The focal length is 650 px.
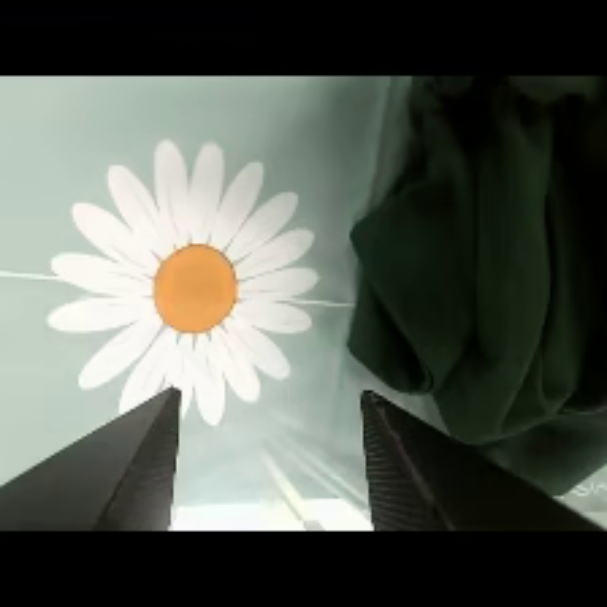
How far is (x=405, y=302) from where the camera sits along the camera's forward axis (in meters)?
0.296

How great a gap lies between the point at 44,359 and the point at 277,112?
140 mm

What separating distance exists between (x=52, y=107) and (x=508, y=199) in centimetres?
18.7

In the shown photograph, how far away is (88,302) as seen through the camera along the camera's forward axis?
0.837ft

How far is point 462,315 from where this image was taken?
29.3 centimetres

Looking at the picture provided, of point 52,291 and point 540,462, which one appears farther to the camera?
point 540,462

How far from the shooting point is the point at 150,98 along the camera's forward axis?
0.252 metres

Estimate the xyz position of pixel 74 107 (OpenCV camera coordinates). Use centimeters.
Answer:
(-7.6, -7.6, 23.9)

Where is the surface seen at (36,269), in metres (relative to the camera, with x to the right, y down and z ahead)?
(-0.092, -0.017, 0.243)

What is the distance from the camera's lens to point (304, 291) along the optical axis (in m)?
0.304

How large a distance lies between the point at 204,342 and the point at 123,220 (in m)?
0.063

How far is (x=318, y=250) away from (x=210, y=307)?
0.193ft

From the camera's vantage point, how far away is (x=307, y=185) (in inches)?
11.54

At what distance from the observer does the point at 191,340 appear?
0.280 meters

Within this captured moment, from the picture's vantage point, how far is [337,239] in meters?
0.307

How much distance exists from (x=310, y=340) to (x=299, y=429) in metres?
0.045

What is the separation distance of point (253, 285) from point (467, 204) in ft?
0.331

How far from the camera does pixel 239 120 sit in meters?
0.271

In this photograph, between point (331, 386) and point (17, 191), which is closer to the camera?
point (17, 191)

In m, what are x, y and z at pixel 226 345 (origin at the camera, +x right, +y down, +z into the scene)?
(-0.025, 0.014, 0.289)

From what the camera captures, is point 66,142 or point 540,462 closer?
point 66,142
